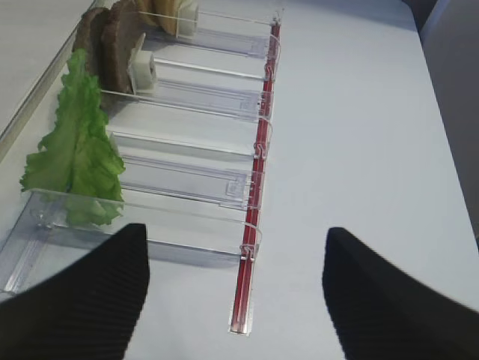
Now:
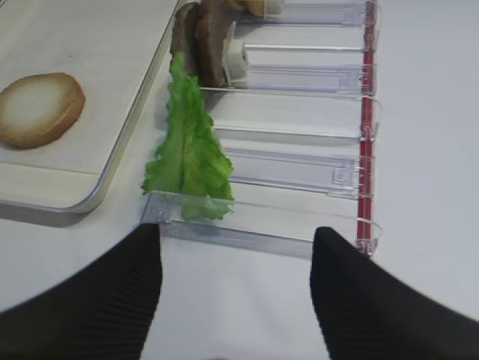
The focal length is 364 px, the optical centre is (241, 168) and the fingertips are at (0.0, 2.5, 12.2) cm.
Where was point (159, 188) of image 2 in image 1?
[41, 186]
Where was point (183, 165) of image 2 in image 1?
[73, 165]
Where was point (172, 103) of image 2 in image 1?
[64, 95]
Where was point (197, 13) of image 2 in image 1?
[105, 18]
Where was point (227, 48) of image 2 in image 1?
[135, 57]
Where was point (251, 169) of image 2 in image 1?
[147, 177]
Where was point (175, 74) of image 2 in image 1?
[72, 68]
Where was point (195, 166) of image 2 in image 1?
[86, 166]
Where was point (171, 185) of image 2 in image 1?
[57, 185]
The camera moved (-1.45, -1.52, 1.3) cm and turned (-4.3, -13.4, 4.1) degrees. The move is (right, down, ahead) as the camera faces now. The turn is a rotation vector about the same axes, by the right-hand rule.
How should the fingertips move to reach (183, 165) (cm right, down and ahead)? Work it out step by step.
In image 1: (73, 165)
Lens distortion: small
Corrected for the turn = (73, 165) rotated by (4.3, 13.4, -4.1) degrees = (167, 147)
Parallax in y = 147 - 165 = -18 px
Pixels from centre = 147 - 168 = -21 px
Depth = (focal length × move down - pixels from centre × move ahead) / parallax = (364 × (-1.52) - (-21) × 1.3) / (-18) = (-553.28 - (-27.3)) / (-18) = -525.98 / (-18) = 29.2 cm
Right of the camera = (x - centre x) × depth / focal length = (183 - 241) × 29.2 / 364 = -4.7 cm
Down from the camera = (y - centre y) × depth / focal length = (165 - 168) × 29.2 / 364 = -0.2 cm
Offset = (right, down, depth) - fingertips = (-4.7, -0.2, 29.2) - (0.0, 2.5, 12.2) = (-4.7, -2.7, 17.0) cm
Between the fingers? no
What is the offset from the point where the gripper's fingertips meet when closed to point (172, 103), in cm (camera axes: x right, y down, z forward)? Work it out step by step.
In image 1: (64, 95)
Lens distortion: small, but the point shifts too little to triangulate reliably
Estimated depth ≈ 25.4 cm
Right of the camera = (x - centre x) × depth / focal length = (172 - 241) × 25.4 / 364 = -4.8 cm
Down from the camera = (y - centre y) × depth / focal length = (103 - 168) × 25.4 / 364 = -4.5 cm
Offset = (right, down, depth) - fingertips = (-4.8, -4.5, 25.4) - (0.0, 2.5, 12.2) = (-4.8, -7.0, 13.2) cm
Between the fingers? no
